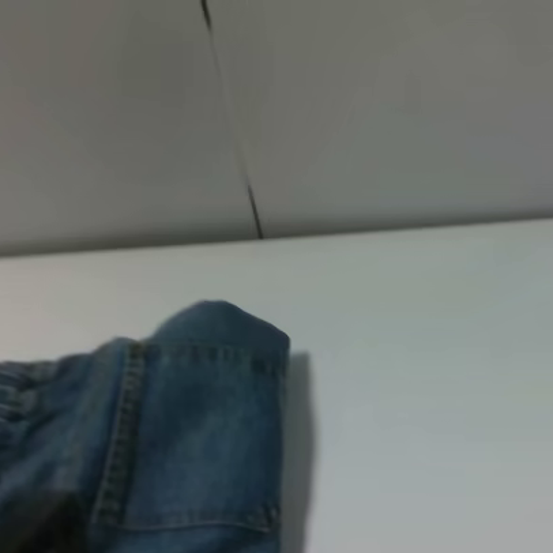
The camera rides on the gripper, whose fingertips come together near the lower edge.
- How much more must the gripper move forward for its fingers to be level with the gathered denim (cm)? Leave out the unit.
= 35.5
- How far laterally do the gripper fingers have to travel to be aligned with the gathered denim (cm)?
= left by 13.0
